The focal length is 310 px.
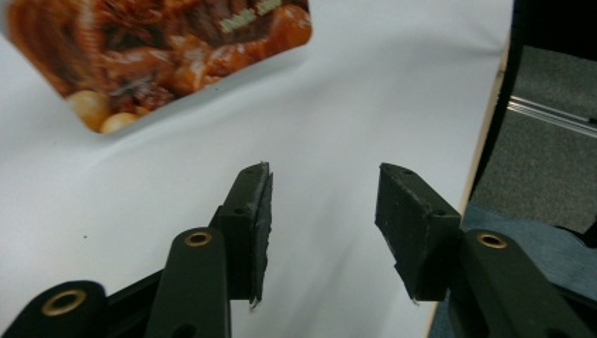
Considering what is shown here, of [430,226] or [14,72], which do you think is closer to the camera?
[430,226]

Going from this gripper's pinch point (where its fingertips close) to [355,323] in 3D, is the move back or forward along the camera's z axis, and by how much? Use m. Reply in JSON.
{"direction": "forward", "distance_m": 0.032}

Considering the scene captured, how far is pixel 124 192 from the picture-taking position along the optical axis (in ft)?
0.619

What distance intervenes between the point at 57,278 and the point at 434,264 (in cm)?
18.2

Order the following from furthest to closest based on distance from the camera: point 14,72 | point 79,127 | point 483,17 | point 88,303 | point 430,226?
point 483,17 > point 14,72 > point 79,127 > point 430,226 > point 88,303

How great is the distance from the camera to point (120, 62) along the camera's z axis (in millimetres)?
183

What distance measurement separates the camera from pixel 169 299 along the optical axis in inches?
2.05

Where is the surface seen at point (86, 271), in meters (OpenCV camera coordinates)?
(-0.112, 0.054, 0.160)

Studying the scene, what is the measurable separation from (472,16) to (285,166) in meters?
0.275

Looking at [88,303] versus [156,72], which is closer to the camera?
[88,303]

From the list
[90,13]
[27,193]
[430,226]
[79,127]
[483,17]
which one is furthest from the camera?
[483,17]

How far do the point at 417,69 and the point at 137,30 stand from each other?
0.705 ft

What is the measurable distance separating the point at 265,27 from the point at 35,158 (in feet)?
0.592

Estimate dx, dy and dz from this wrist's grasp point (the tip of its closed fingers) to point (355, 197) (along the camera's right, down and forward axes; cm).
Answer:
(2.5, 1.0, 7.3)

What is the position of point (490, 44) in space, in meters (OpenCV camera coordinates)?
(0.181, -0.118, 0.286)

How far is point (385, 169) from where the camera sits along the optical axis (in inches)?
3.96

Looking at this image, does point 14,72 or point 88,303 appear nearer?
point 88,303

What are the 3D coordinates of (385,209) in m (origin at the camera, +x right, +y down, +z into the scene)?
(0.028, 0.013, 0.100)

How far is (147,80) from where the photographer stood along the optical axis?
0.197m

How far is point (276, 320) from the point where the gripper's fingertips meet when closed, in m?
0.075

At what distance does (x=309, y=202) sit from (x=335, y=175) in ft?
0.087

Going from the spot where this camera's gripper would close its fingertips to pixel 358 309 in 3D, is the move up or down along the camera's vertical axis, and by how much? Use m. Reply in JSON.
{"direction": "down", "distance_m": 0.061}

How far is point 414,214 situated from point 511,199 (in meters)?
1.052

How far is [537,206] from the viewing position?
91.1 cm

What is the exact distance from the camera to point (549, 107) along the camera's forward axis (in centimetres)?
115.9

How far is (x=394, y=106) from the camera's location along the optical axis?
23.5cm

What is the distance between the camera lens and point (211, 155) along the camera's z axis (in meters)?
0.206
